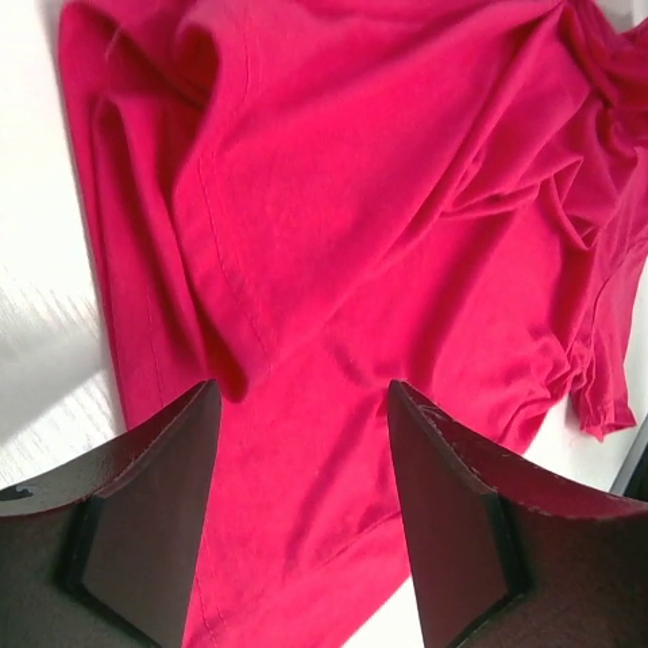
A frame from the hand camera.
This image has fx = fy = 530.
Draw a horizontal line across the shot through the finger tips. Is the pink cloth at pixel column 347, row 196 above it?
yes
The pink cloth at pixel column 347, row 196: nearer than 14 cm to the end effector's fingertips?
yes
